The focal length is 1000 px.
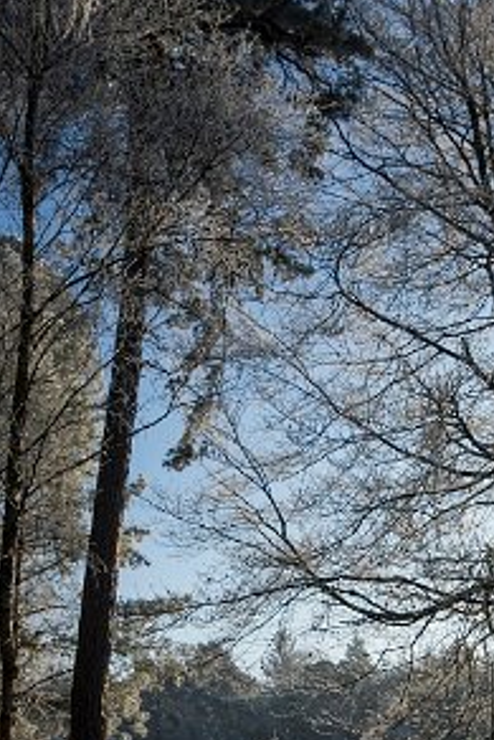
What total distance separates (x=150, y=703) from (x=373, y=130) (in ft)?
148

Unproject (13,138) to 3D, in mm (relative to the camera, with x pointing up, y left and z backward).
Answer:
(1426, 1452, -6745)

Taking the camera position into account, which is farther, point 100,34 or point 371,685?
point 371,685

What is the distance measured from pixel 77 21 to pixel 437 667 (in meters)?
6.39

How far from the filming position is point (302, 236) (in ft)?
29.3

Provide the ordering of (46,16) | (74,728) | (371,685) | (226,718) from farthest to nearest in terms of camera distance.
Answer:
(226,718) > (371,685) > (74,728) > (46,16)

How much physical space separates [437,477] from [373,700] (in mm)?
3468

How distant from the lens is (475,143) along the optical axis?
34.3 feet

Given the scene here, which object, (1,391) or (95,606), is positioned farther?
(95,606)

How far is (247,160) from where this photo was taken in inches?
300

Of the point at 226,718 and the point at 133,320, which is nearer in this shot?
the point at 133,320

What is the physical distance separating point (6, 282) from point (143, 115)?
58.7 inches

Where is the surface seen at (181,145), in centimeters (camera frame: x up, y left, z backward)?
(150, 44, -723)

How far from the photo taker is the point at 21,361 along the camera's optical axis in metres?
6.40

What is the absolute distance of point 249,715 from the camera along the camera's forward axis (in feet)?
163

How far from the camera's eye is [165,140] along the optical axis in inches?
283

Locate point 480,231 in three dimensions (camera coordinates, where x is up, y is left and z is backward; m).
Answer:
(1.36, -2.33, -10.15)

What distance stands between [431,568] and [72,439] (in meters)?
3.86

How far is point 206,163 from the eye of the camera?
24.0 feet

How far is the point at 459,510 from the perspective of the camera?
9105 mm

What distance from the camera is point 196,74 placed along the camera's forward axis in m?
7.61

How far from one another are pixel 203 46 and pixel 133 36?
56.7 inches

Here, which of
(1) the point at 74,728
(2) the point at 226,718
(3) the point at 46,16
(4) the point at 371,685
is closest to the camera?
(3) the point at 46,16
